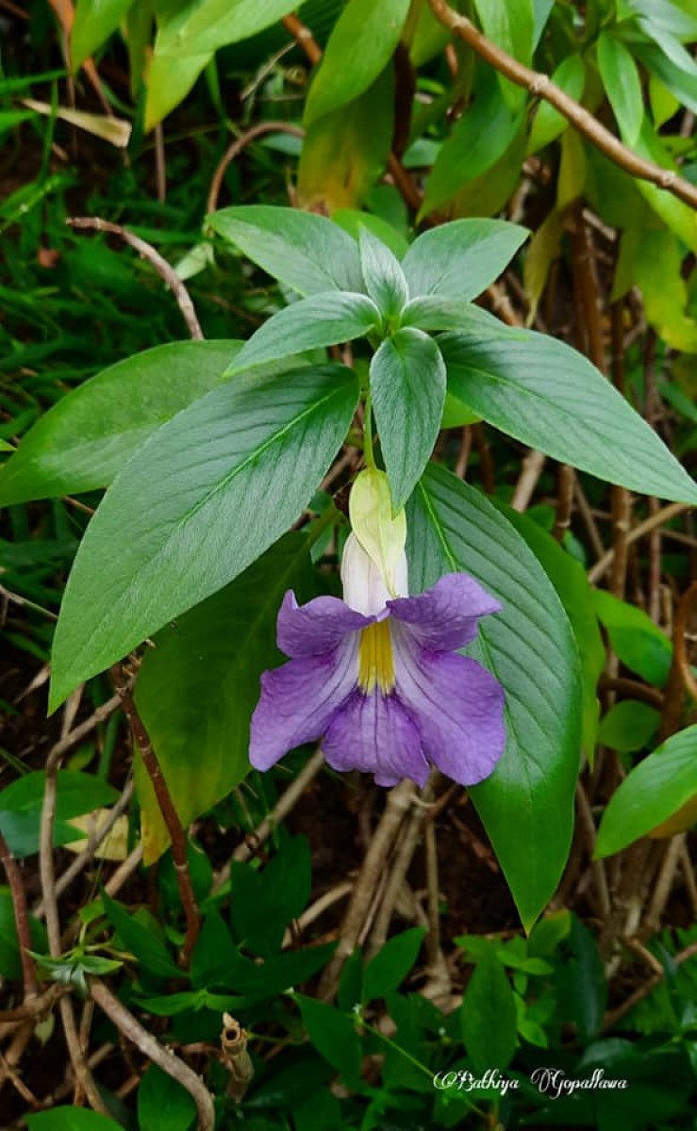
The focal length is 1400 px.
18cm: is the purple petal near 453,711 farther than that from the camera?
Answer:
yep
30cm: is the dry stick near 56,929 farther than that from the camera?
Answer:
yep
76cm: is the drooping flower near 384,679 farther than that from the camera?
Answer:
nope
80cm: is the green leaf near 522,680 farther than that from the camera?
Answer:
nope
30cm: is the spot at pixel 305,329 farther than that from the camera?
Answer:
yep
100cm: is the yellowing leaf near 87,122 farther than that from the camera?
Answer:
nope
